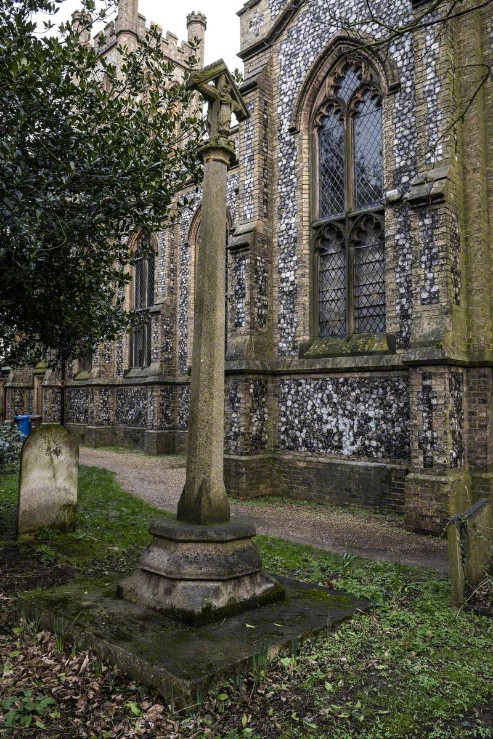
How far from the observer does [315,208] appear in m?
10.8

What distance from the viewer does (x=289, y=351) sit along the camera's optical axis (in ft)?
35.0

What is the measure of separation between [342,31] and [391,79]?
66.2 inches

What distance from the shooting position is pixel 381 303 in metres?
9.62

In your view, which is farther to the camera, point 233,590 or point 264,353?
point 264,353

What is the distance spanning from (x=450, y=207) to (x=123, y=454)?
1356 centimetres

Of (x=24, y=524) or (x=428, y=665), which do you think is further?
(x=24, y=524)

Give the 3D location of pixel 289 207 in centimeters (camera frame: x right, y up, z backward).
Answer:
(90, 339, -1093)

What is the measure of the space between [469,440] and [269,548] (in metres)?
3.85

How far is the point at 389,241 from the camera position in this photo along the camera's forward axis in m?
9.27

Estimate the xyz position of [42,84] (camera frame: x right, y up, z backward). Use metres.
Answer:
(-2.07, 2.89, -5.28)

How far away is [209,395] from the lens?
4.18 m

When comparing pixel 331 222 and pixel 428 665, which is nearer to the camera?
pixel 428 665

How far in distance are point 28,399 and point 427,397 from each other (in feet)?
80.6

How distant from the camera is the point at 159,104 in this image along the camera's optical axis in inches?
259

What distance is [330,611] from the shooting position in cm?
406

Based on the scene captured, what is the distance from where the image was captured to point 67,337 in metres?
7.11

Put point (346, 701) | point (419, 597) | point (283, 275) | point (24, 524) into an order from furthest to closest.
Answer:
point (283, 275) → point (24, 524) → point (419, 597) → point (346, 701)

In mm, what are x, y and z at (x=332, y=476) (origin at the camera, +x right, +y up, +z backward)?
(1604, -2006, -9727)

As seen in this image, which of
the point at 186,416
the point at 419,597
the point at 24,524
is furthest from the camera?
the point at 186,416

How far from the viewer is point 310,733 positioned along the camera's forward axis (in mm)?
2754

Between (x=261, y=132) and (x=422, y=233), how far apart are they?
4.82 metres

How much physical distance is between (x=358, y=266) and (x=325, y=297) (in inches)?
35.9
